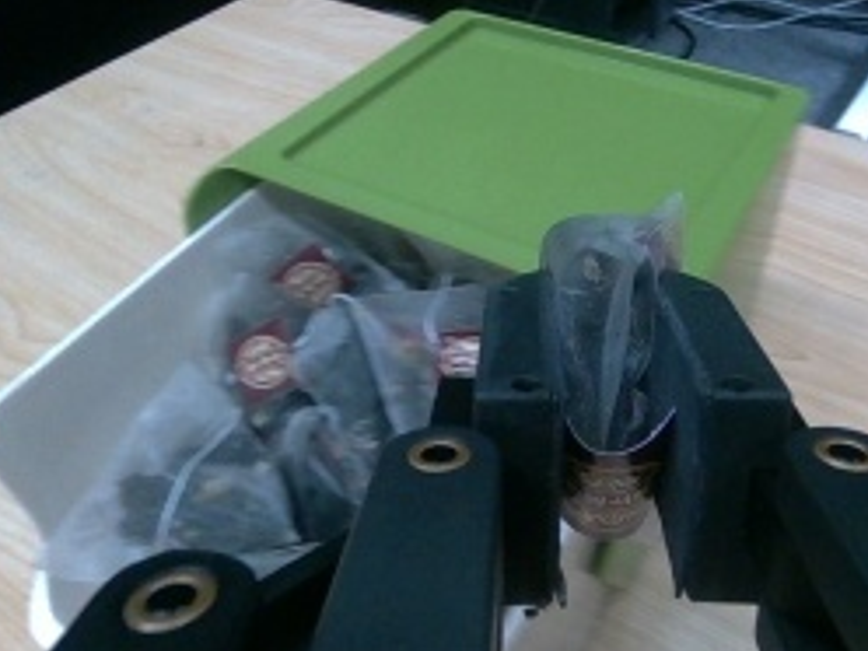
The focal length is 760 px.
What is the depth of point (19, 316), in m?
0.359
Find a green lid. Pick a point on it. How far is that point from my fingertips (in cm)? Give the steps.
Where the fingertips would meet: at (584, 348), depth ≈ 11.2 cm
Green lid: at (512, 124), depth ≈ 23.9 cm
Ahead = object depth − fingertip depth = 23.9 − 11.2 = 12.7 cm
Right of the fingertips ≈ -1.2 cm
Down from the fingertips ≈ -6.3 cm
Total distance = √(ahead² + right² + down²) = √(12.7² + (-1.2)² + (-6.3)²) = 14.2 cm
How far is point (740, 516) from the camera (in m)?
0.079
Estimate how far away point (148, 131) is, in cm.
47.7
